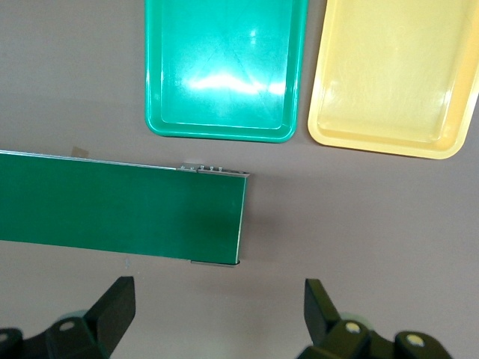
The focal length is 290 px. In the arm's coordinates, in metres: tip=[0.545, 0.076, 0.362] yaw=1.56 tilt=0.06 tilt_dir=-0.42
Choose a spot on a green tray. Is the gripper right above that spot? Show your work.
Green tray: at (225, 57)
Spot straight below the gripper: (237, 186)
Gap right in the image ≈ -0.017 m
Gap up in the image ≈ 0.208 m
Image right, in the arm's axes = (cos(yaw), sin(yaw)) = (cos(1.56), sin(1.56)) = (0.011, 1.000)
Image up, in the arm's axes = (-sin(yaw), cos(yaw)) = (-1.000, 0.011)
Move = gap right · image right + gap up · image up = -0.017 · (0.011, 1.000) + 0.208 · (-1.000, 0.011) = (-0.208, -0.015) m
New position = tip + move = (0.545, 0.076) + (-0.208, -0.015) = (0.337, 0.061) m
Length of the move = √((-0.208)² + (-0.015)²) = 0.209 m
Lined up (within 0.02 m)? 0.209 ≥ 0.02, so no
